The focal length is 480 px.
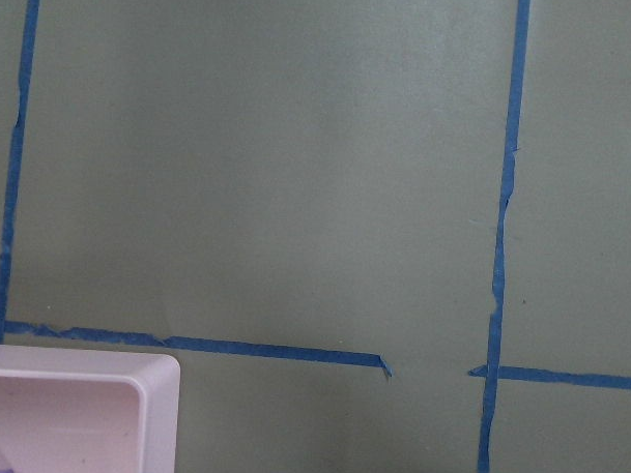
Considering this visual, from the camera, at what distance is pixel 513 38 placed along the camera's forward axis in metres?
0.39

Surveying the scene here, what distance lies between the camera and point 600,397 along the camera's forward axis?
0.38 meters

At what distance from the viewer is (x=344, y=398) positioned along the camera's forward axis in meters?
0.39

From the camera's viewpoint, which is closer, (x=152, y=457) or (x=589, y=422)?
(x=152, y=457)

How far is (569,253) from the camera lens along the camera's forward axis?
0.39 meters

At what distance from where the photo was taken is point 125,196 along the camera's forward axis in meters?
0.39

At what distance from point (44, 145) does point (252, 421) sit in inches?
11.10

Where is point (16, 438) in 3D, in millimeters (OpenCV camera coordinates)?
(-239, 161, 384)

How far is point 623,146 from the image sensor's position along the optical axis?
0.39 m

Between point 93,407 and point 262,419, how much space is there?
13.5cm

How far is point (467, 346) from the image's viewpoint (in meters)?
0.39

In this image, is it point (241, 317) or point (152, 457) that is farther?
point (241, 317)

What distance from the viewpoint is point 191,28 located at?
39.7 cm

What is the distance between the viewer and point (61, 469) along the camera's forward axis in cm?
38.3

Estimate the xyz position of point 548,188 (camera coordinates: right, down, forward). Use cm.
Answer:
(19.0, -3.9, 38.9)

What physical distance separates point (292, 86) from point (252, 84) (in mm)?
33

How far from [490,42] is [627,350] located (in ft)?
0.90

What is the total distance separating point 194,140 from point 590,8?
347 mm

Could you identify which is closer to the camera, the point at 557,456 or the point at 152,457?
the point at 152,457

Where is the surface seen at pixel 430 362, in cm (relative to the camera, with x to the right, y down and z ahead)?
(9.3, 10.2, 38.5)

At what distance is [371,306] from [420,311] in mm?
39
